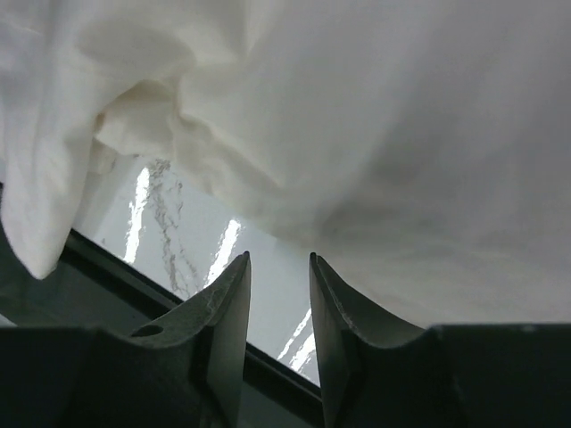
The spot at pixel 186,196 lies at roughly 17.7 centimeters from the camera.
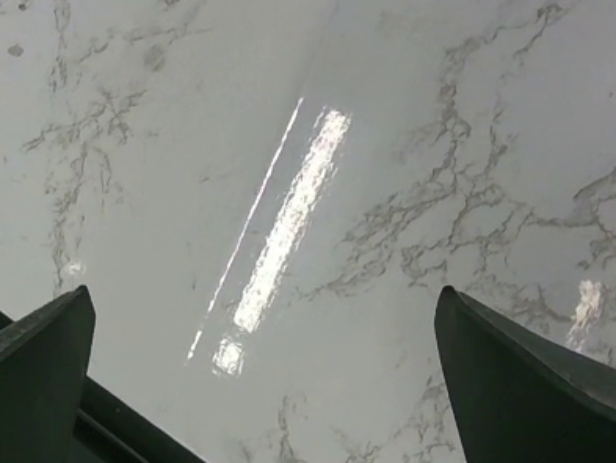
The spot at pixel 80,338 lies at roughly 13.7 centimeters from the camera.
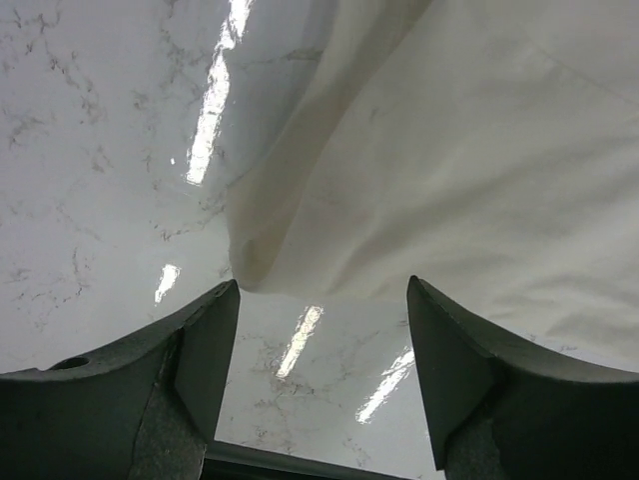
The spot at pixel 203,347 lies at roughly 10.7 centimeters from the camera.
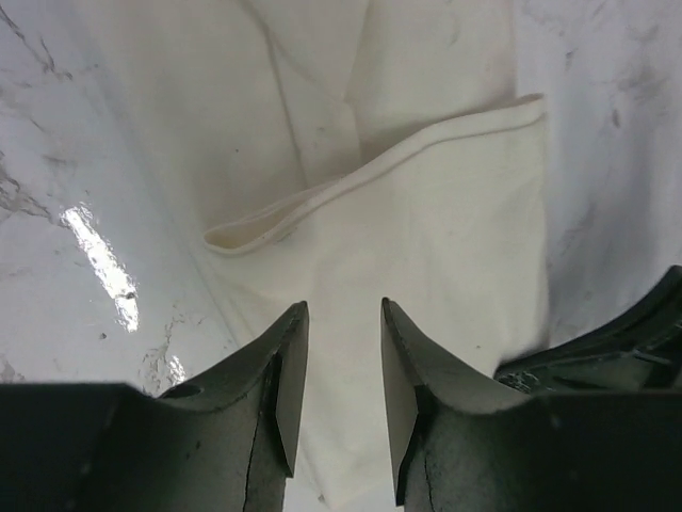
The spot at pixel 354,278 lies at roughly 20.9 centimeters from the camera.
